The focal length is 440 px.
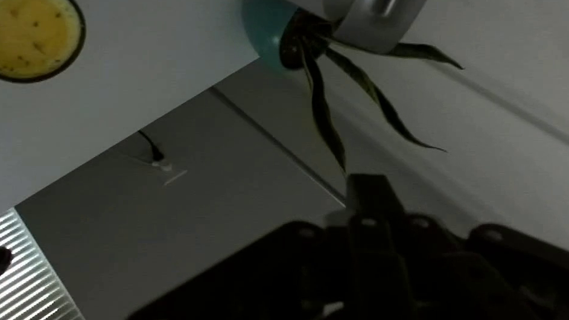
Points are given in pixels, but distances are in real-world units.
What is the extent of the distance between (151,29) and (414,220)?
48.8 centimetres

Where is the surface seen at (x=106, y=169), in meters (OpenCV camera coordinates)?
(-0.418, 0.022, 1.049)

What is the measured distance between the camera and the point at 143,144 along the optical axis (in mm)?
1066

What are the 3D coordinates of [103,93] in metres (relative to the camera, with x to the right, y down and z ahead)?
(-0.223, -0.082, 0.550)

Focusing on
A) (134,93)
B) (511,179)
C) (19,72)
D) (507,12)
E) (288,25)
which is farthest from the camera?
(511,179)

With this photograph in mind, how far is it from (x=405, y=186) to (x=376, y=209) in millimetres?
970

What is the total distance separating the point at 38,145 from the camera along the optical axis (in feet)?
1.758

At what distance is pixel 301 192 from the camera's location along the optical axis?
103.0 cm

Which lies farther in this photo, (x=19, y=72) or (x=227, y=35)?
(x=227, y=35)

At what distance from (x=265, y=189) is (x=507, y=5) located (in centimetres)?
60.8

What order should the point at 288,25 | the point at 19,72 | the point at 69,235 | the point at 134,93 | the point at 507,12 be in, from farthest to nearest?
the point at 69,235 > the point at 507,12 > the point at 134,93 > the point at 288,25 > the point at 19,72

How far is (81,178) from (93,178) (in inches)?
1.15

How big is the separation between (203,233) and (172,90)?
1.430ft

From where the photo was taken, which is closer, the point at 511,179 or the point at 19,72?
the point at 19,72

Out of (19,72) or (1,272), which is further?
(1,272)

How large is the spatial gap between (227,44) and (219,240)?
476mm

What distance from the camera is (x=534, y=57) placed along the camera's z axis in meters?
0.694

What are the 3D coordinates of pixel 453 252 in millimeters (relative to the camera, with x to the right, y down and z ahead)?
(42, 23, 108)

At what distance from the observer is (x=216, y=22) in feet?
1.973

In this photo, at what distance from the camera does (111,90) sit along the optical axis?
1.824 ft

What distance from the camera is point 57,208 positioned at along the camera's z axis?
1.004 m

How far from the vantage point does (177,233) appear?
3.195ft

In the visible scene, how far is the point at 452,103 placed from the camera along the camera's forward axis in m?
0.866
